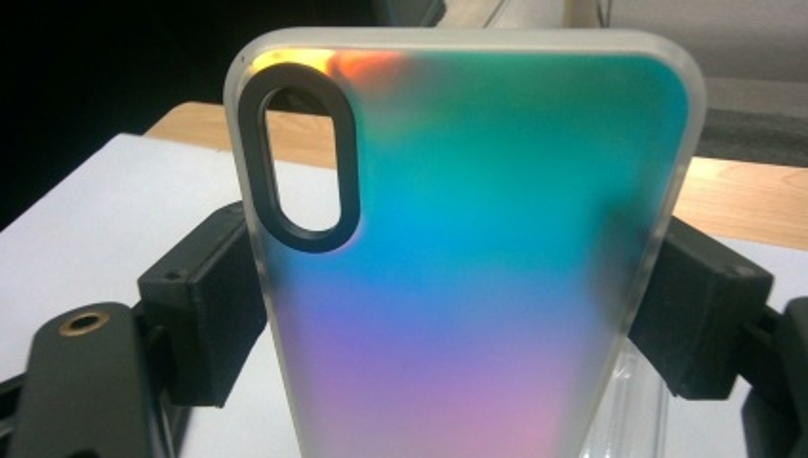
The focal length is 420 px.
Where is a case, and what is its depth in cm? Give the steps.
Position in the image: (477, 258)
Endpoints: (252, 243), (660, 243)
Size in pixels = 660 - 252 = 408 px
Actual size: about 7.4 cm
Depth = focal length * actual size / size in pixels = 420 * 7.4 / 408 = 7.6 cm
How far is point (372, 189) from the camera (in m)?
0.070
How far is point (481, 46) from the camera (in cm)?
5.9
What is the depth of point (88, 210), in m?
0.476
